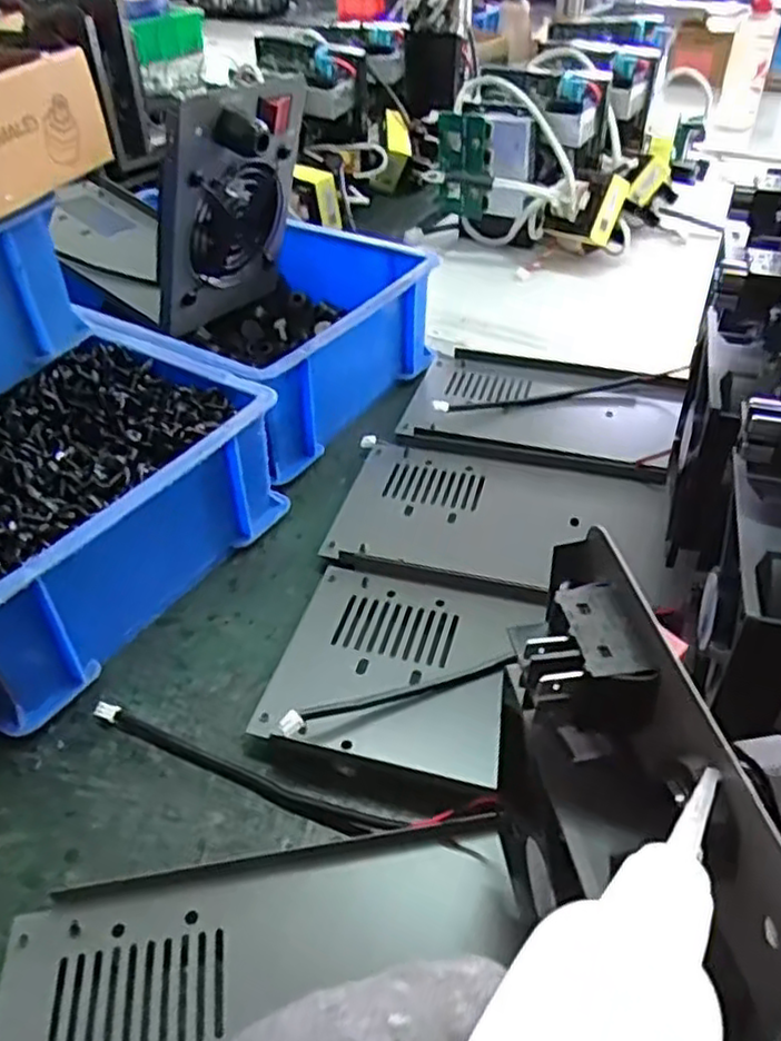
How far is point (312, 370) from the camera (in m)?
0.497
